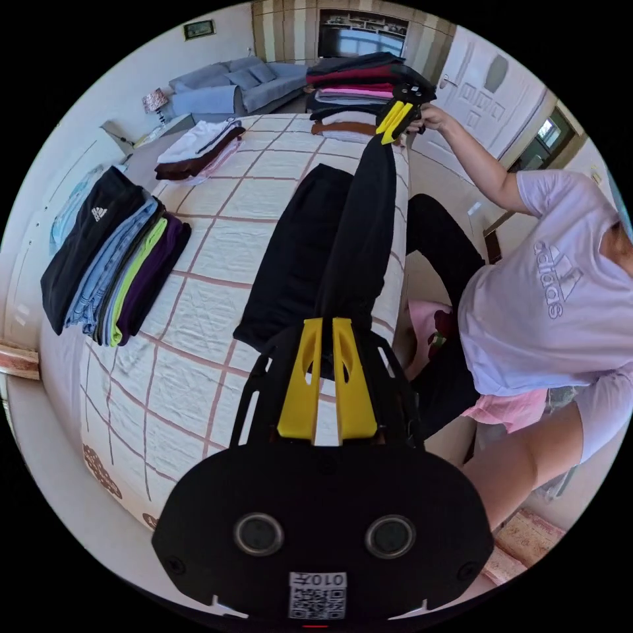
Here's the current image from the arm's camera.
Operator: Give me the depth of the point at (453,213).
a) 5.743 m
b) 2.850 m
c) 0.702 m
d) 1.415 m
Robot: d)
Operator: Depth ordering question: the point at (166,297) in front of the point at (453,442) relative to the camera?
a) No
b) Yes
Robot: b)
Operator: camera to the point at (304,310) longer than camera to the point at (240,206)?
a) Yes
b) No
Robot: b)
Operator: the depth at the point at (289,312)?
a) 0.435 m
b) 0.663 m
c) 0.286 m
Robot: a)
